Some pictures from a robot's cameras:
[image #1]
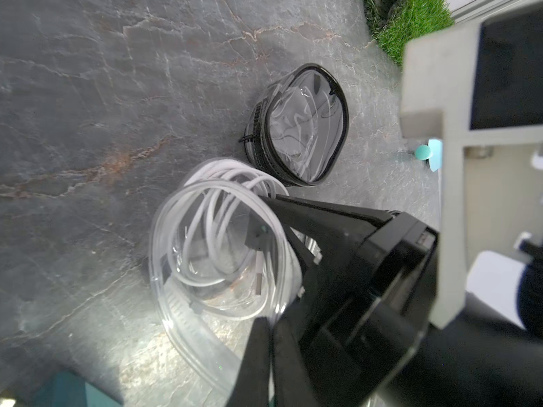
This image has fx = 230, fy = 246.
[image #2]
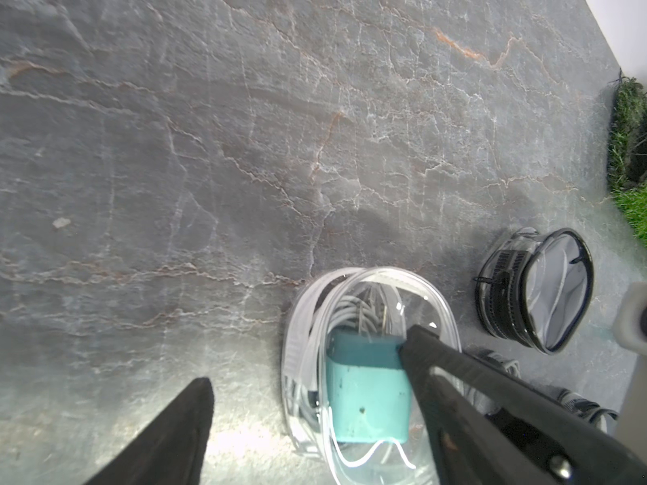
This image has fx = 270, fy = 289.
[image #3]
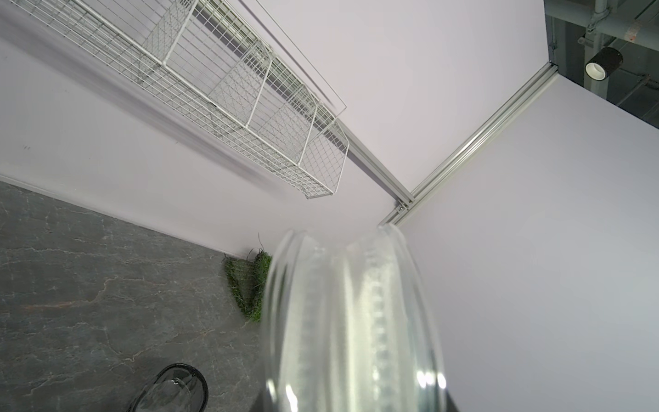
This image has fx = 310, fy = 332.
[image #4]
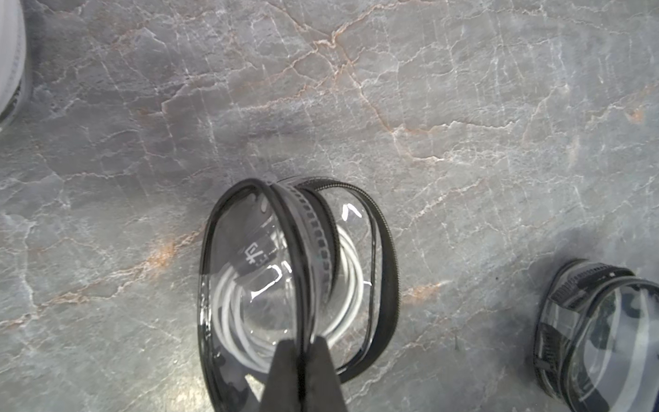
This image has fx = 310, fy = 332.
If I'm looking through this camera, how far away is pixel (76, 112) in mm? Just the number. 141
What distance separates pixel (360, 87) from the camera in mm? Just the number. 197
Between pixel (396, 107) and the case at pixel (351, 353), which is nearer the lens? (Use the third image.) case at pixel (351, 353)
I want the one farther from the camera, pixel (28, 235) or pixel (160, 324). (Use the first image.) pixel (160, 324)
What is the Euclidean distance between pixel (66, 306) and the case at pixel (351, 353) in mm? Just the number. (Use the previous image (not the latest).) 499
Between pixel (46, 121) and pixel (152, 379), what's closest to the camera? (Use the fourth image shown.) pixel (46, 121)
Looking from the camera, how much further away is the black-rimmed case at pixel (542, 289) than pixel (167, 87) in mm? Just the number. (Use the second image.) 97
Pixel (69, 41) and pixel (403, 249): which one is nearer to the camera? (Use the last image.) pixel (69, 41)
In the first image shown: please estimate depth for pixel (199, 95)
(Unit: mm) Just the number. 163
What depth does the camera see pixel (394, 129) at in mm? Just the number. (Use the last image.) 208
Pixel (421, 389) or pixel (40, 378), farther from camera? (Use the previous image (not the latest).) pixel (40, 378)
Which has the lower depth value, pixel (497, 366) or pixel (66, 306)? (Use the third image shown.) pixel (66, 306)
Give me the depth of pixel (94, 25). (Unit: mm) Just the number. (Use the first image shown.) 123
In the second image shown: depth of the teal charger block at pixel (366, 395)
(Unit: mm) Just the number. 125
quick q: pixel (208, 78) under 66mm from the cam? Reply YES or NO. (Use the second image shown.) NO
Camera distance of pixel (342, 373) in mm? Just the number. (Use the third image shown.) 65
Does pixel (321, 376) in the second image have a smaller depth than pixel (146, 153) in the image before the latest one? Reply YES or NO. YES
